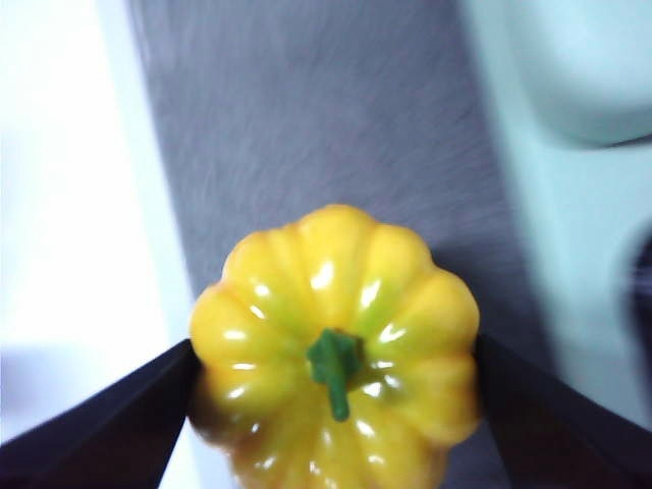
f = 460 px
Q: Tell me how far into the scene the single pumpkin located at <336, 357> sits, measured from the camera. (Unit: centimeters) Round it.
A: 10 cm
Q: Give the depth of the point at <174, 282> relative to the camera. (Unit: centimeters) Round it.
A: 22 cm
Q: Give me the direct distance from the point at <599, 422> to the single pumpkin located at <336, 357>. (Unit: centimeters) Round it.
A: 5 cm
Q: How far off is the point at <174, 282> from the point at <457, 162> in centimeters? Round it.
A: 14 cm
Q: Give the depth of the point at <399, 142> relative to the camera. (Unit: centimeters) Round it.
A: 21 cm
